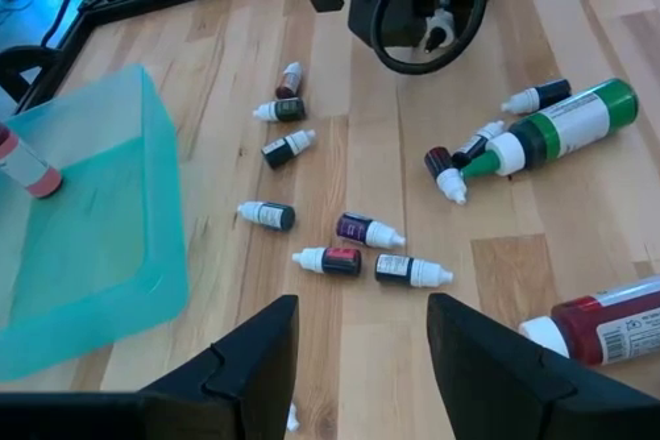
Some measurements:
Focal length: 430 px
**Could you tell me how far to the left or right the red bottle seen at (640, 314) is from the fingers?
(A) 0.143 m left (B) 0.143 m right**
(B)

**does the little droppers seen at (362, 231) fall within 0.29 m of gripper tips
(A) Yes (B) No**
(A)

**Suppose you drive the end effector forward by 0.06 m. Would you still come up short of the red bottle seen at (640, 314)?
(A) No (B) Yes**
(B)

